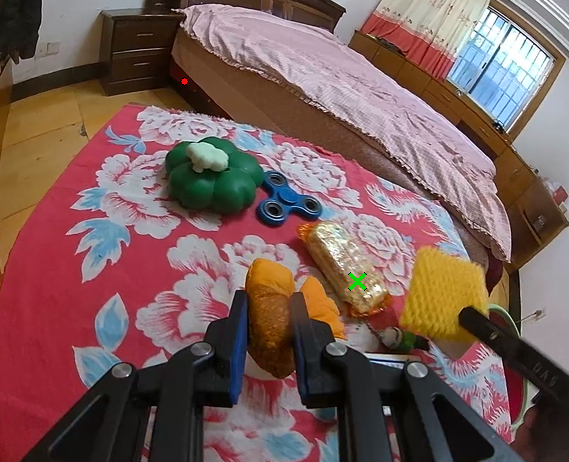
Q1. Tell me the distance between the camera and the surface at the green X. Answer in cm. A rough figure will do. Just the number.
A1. 22

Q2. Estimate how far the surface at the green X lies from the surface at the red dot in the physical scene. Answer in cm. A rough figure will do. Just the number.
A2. 152

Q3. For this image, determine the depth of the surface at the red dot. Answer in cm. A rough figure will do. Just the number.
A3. 126

